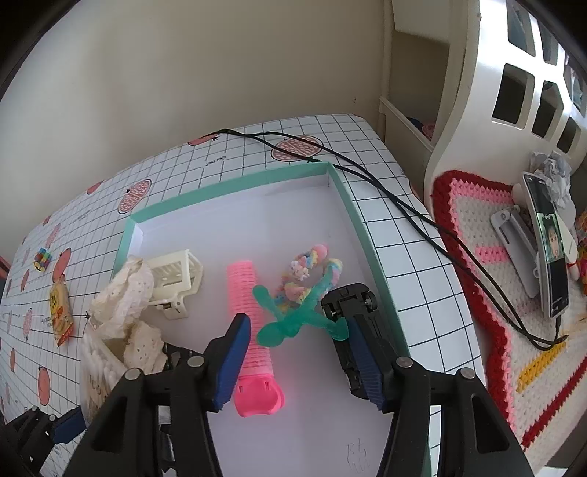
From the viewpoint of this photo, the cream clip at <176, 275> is 0.16 m away.
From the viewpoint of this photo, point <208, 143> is 0.31 m away.
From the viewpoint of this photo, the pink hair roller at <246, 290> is 0.15 m away.
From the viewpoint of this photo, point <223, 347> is 0.09 m away.
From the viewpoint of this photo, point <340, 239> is 0.19 m away.
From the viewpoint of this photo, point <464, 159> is 0.17 m away.
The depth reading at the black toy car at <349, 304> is 0.14 m.
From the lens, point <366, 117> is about 0.40 m away.
